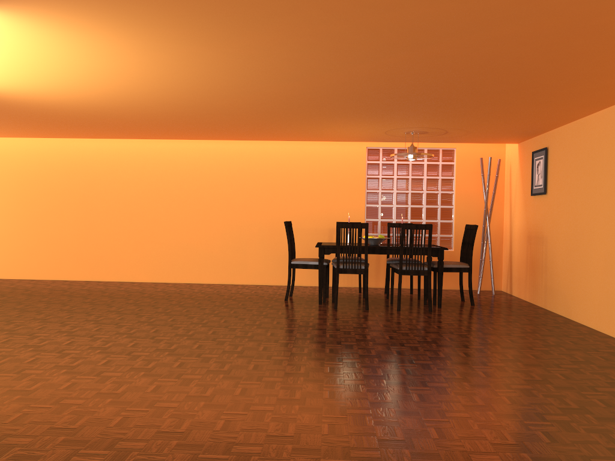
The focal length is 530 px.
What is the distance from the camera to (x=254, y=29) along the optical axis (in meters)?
2.51

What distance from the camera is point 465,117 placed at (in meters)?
4.52

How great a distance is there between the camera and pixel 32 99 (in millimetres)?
4148

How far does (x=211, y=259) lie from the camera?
659cm

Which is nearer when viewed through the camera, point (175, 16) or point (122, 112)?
point (175, 16)

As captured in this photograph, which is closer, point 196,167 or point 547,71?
point 547,71

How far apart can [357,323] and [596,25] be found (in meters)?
2.64

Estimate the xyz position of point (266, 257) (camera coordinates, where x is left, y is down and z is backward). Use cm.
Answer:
(50, 34, -656)

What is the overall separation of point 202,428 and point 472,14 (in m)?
2.04

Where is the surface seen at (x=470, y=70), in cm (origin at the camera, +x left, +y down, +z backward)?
(-96, -94, -312)

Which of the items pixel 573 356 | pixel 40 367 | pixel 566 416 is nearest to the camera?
pixel 566 416

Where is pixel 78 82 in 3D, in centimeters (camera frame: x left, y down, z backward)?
(153, -99, -358)

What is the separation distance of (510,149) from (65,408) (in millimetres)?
5493

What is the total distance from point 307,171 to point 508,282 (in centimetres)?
271

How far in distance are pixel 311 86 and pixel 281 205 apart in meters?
3.06

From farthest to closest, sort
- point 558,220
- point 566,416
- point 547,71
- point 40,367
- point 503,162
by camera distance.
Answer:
point 503,162 > point 558,220 > point 547,71 > point 40,367 > point 566,416

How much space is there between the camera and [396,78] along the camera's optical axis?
3.34 m

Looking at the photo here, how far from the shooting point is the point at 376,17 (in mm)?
2333

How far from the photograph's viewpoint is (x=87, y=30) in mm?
2568

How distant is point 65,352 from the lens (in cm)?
320

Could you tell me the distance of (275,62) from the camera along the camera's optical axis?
3.03m

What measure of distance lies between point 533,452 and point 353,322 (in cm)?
240

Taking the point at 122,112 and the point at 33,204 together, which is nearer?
the point at 122,112
